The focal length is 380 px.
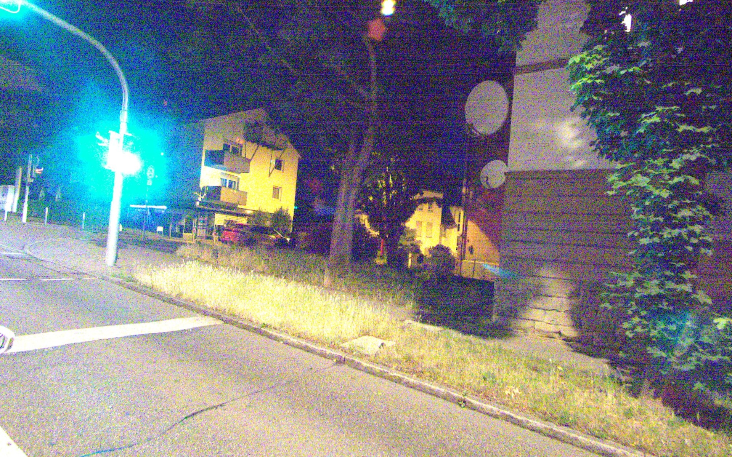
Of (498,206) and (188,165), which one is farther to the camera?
(188,165)

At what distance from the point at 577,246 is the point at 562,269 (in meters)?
0.47

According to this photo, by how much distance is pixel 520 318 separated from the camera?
7.01 metres

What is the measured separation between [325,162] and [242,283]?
16073mm

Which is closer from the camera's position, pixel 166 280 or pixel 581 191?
pixel 581 191

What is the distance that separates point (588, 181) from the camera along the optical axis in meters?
6.62

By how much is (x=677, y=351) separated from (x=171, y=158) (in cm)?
3454

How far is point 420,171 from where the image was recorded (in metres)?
22.8

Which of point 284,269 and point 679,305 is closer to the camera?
point 679,305

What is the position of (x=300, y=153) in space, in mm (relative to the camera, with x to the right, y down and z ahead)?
(-6859, -8402, 38391)

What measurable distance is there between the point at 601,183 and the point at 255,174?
102 ft

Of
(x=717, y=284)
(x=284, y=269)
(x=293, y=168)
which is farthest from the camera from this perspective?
(x=293, y=168)

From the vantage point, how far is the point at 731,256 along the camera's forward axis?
5612 mm

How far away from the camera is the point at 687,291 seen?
3544 millimetres

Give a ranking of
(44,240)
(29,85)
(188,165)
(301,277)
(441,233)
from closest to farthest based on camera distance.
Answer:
1. (301,277)
2. (44,240)
3. (29,85)
4. (188,165)
5. (441,233)

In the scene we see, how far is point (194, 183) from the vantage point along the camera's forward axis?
29.5 m

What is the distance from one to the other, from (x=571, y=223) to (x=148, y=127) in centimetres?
3521

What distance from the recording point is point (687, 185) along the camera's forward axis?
12.6 ft

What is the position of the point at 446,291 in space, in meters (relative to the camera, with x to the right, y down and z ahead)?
(2.26, 1.47, 10.78)

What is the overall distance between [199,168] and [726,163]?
3087 cm

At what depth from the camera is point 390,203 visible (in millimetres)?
24055

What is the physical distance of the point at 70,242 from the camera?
518 inches

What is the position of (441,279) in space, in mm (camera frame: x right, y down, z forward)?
(2749, 1458, 14001)
